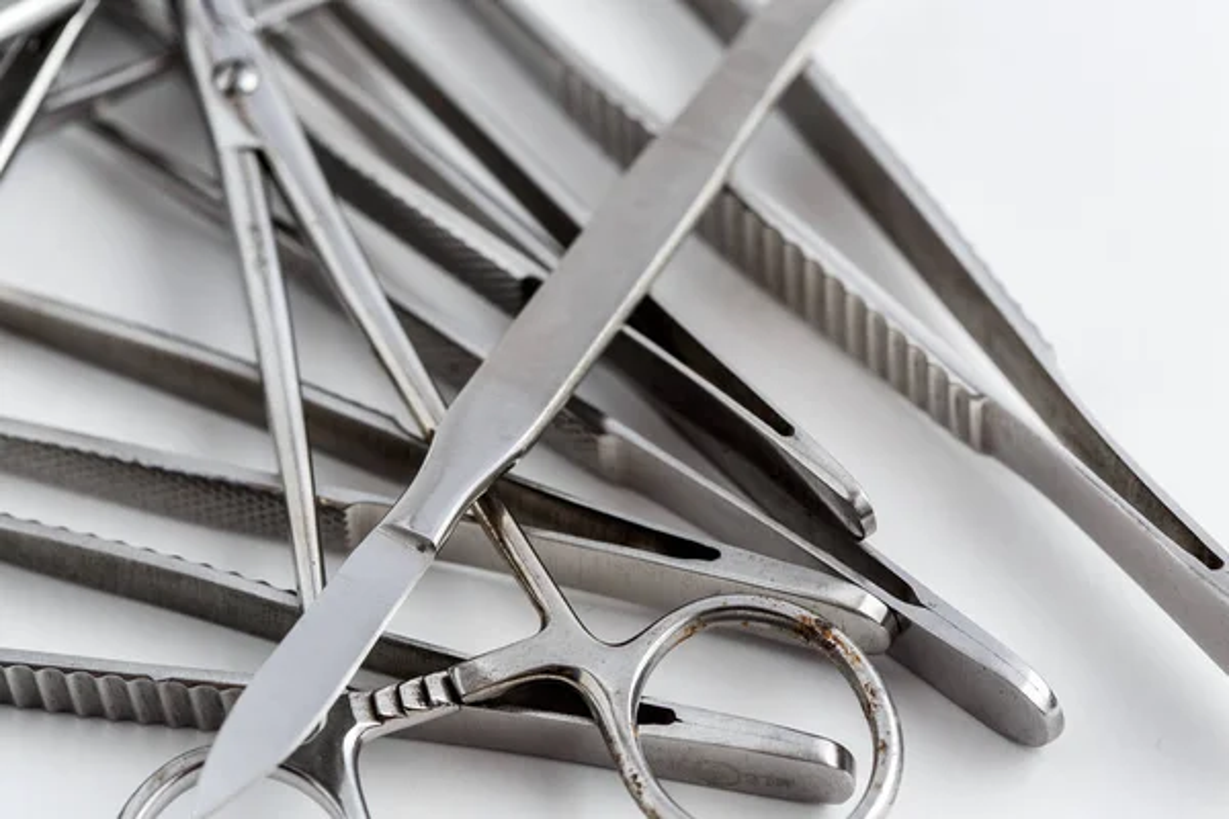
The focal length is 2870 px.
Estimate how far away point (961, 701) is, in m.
0.335
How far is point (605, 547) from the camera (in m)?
0.336
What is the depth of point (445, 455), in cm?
32.8
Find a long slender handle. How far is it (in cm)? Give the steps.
Pixel: (277, 361)
Edges: (240, 152), (314, 598)
Size in the image = √((314 - 240)² + (598 - 152)²) = 452 px
True size ≈ 5.6 cm
Depth = focal length × true size / size in the image = 2870 × 5.6 / 452 = 35.6 cm
